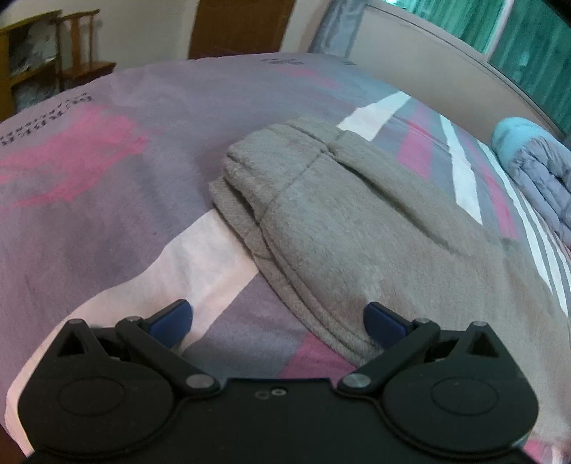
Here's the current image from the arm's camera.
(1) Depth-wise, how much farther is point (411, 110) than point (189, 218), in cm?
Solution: 47.2
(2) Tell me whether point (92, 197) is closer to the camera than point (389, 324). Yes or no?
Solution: No
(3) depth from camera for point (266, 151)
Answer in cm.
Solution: 15.7
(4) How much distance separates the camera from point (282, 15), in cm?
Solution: 123.7
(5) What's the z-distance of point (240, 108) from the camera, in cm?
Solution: 28.3
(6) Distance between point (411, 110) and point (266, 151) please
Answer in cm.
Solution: 69.0
